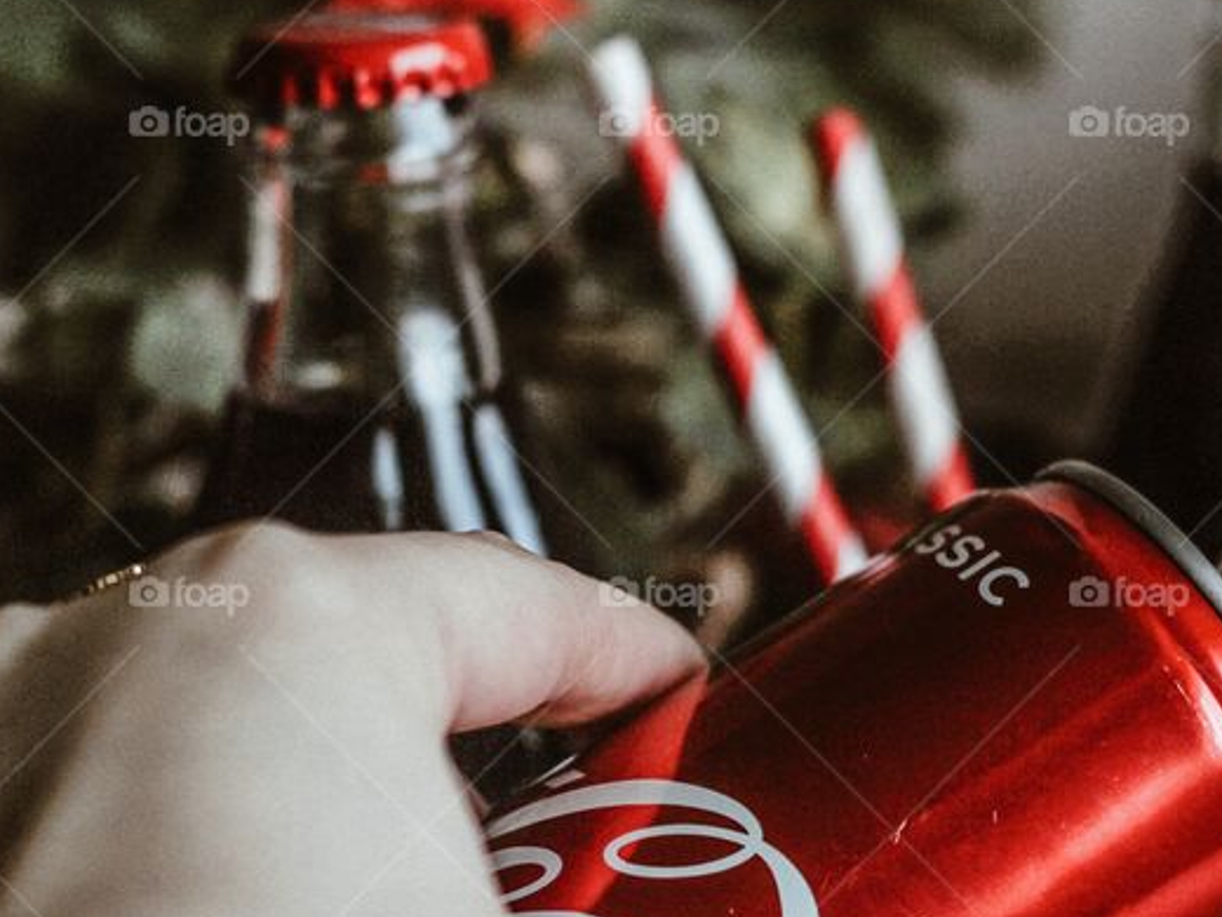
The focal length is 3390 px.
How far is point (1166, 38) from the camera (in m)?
0.628
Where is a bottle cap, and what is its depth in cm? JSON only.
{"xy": [358, 59], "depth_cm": 38.0}
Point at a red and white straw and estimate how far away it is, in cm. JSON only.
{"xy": [722, 306], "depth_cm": 42.7}
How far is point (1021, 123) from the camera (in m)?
0.622
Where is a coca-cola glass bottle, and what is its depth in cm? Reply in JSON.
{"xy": [374, 309], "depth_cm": 40.5}
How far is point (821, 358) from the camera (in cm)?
50.4
